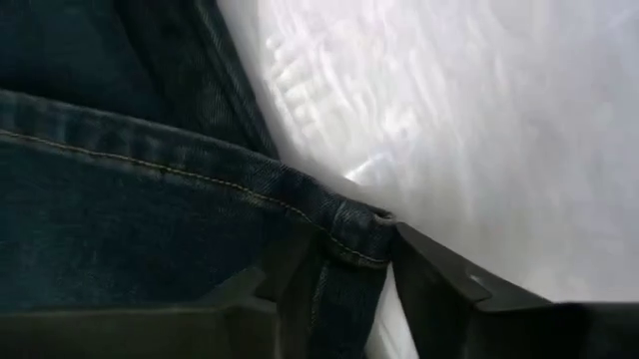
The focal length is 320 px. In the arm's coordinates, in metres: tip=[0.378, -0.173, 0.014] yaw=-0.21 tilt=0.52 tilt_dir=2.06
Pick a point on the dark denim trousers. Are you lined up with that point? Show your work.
Dark denim trousers: at (150, 229)
Where the gripper would land: (352, 238)
Gap right in the image ≈ -0.070 m
Gap up in the image ≈ 0.003 m
Image right, in the arm's axes = (cos(yaw), sin(yaw)) = (cos(-0.21), sin(-0.21)) = (0.978, -0.208)
Image up, in the arm's axes = (-sin(yaw), cos(yaw)) = (0.208, 0.978)
Move = gap right × image right + gap up × image up = -0.070 × (0.978, -0.208) + 0.003 × (0.208, 0.978) = (-0.068, 0.017) m
Target = tip + move = (0.378, -0.173) + (-0.068, 0.017) = (0.310, -0.156) m
Length of the move = √((-0.068)² + 0.017²) = 0.070 m
Lined up (within 0.02 m)? 0.070 ≥ 0.02, so no
